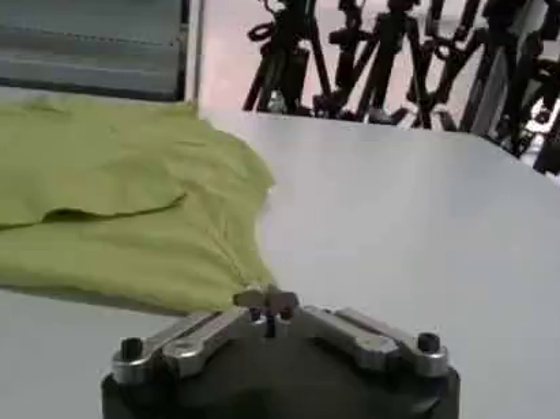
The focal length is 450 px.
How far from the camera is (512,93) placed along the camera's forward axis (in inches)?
44.08

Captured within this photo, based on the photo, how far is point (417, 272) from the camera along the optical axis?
0.283 metres

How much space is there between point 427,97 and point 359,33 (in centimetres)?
28.8

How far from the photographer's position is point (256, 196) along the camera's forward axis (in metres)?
0.343

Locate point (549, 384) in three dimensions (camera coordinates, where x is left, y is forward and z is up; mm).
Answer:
(-123, 213, -80)

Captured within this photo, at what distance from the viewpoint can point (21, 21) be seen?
118.5 centimetres

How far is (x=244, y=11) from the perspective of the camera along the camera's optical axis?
128.4cm

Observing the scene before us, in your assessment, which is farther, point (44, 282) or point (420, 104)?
point (420, 104)

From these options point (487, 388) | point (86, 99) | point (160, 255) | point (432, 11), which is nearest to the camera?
point (487, 388)

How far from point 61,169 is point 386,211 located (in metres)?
0.252

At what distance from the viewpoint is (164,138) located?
42.6cm

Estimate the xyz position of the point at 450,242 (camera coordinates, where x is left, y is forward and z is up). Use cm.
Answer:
(-11.9, 32.3, -2.3)

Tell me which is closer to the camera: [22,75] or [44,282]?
[44,282]

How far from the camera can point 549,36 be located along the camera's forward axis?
1.035m

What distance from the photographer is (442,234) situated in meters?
0.334

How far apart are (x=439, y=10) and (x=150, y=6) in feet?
2.560

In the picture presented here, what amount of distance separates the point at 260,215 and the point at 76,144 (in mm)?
185
